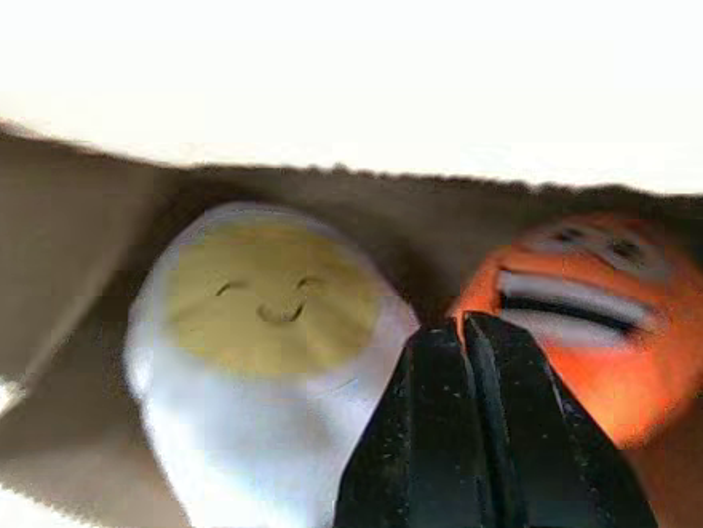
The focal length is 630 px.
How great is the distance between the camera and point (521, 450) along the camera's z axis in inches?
2.52

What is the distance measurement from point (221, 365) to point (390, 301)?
43 mm

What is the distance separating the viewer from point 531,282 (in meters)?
0.128

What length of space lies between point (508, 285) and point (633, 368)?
3.3 cm

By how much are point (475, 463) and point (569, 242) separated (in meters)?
0.082

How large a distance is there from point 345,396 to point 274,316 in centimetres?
2.7

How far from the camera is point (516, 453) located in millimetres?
64

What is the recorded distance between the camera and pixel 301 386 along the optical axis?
0.136 metres

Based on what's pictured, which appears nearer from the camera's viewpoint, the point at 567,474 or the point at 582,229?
the point at 567,474

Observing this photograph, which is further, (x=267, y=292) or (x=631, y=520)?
(x=267, y=292)

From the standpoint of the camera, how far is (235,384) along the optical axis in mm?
136

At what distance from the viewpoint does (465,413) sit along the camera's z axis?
6.9 cm

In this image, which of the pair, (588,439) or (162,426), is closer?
(588,439)

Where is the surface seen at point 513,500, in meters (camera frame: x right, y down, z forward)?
(0.016, 0.023, 0.061)

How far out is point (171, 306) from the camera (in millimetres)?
151

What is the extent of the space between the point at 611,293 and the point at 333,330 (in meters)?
0.062

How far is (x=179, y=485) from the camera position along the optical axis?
133 millimetres

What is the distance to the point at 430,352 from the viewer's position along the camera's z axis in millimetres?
79

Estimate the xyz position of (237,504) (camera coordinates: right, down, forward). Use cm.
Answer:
(-2.3, 4.8, 12.8)

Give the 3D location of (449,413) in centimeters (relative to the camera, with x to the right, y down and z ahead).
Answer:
(1.1, 1.6, 6.9)
